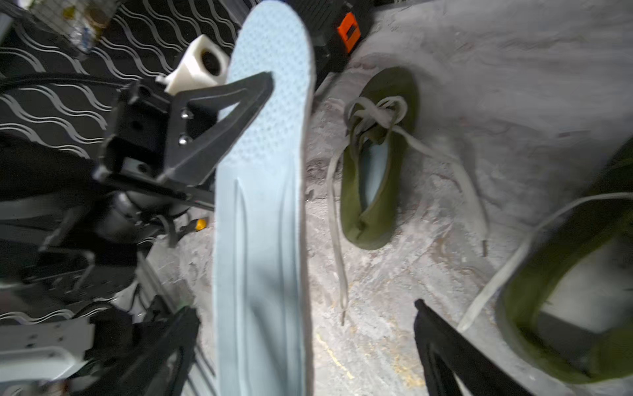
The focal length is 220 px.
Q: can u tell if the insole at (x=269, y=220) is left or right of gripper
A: Left.
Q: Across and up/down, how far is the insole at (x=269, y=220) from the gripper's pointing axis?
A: Left 0.020 metres, then up 0.026 metres.
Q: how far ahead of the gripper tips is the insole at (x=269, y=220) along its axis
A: 0.032 metres.
